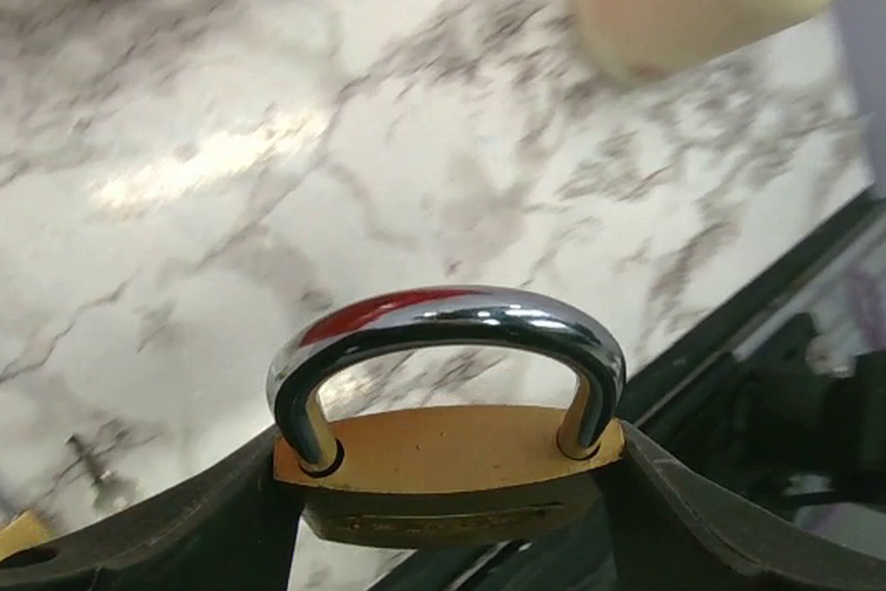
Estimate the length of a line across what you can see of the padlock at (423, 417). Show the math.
Real size ~ 5.5 cm
Edge pixels: (279, 427), (614, 406)
Size in the image = sqrt((614 - 279)**2 + (427 - 406)**2) = 336 px
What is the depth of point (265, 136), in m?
0.258
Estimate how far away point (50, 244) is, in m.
0.218
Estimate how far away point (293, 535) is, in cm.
12.9
